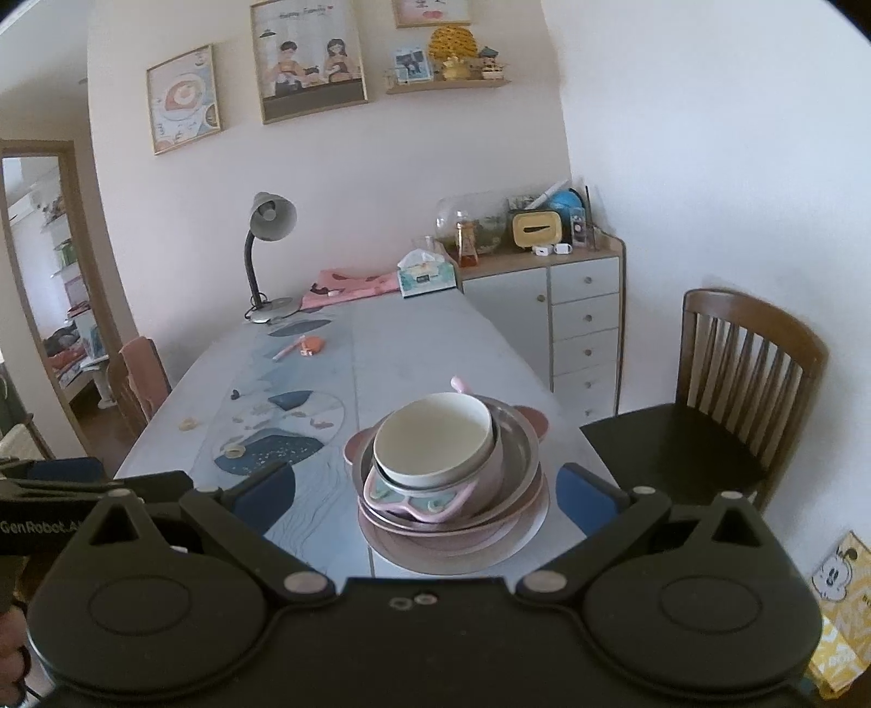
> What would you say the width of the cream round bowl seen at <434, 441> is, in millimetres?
approximately 108 millimetres
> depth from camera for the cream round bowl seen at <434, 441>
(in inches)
approximately 14.4 inches
